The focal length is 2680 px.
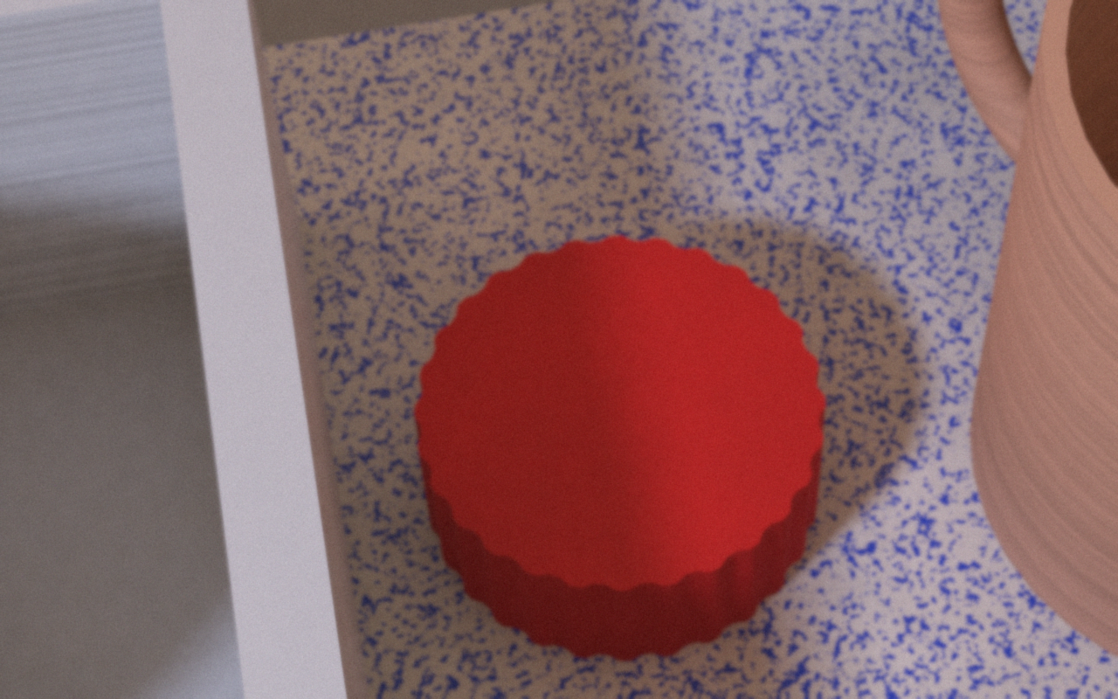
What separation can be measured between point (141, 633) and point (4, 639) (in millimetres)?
20

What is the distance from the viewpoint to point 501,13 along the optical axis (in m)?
0.462

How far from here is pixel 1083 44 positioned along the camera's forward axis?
0.363 metres

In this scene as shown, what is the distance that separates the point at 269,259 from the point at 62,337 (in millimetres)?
91

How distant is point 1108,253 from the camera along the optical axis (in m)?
0.326

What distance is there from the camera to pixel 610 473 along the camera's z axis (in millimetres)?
387

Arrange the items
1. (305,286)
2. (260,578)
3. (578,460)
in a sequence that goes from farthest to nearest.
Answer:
1. (305,286)
2. (578,460)
3. (260,578)

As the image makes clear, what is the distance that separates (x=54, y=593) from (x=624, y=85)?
129mm

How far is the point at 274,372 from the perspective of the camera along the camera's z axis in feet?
1.107

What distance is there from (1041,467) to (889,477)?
4.0 cm

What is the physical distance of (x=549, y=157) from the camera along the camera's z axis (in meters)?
0.446

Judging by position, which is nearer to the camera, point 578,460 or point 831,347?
point 578,460

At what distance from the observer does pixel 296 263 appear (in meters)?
0.394

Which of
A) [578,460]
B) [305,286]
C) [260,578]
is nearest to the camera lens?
[260,578]

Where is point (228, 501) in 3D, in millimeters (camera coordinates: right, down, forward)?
(-40, 19, 328)

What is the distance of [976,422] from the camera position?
406 mm

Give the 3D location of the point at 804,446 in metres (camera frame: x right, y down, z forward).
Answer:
(0.036, 0.014, 0.388)

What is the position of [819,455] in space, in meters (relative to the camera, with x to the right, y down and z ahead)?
(0.038, 0.015, 0.390)

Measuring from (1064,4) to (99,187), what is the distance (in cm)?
15.1

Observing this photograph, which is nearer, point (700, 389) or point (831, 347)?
point (700, 389)

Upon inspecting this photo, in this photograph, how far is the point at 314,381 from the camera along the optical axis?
0.384m

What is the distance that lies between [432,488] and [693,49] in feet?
0.353
